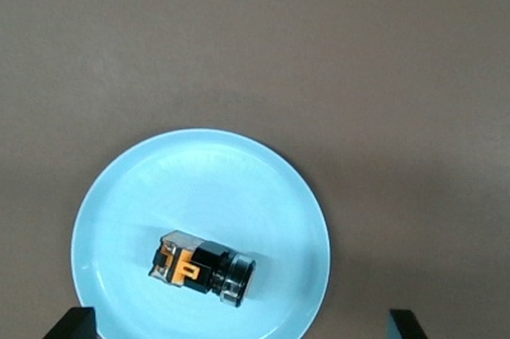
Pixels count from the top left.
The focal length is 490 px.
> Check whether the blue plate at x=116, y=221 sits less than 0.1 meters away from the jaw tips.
no
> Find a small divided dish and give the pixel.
small divided dish not visible
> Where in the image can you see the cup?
no cup visible
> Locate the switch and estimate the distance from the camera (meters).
x=204, y=269, 0.333 meters
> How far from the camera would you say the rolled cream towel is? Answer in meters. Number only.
rolled cream towel not found
